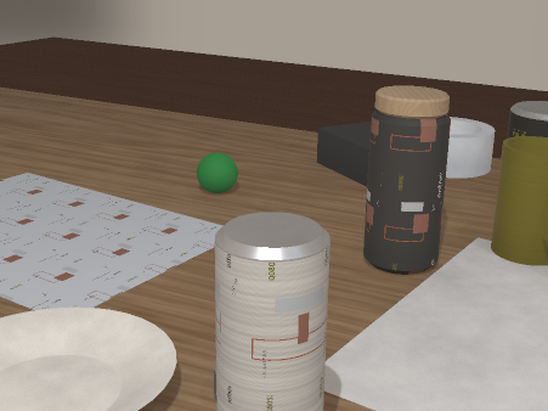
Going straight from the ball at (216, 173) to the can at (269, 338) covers 18.0 in.
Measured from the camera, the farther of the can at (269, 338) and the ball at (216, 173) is the ball.
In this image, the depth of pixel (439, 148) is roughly 23.3 in.
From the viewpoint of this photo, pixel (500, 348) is 20.3 in away.
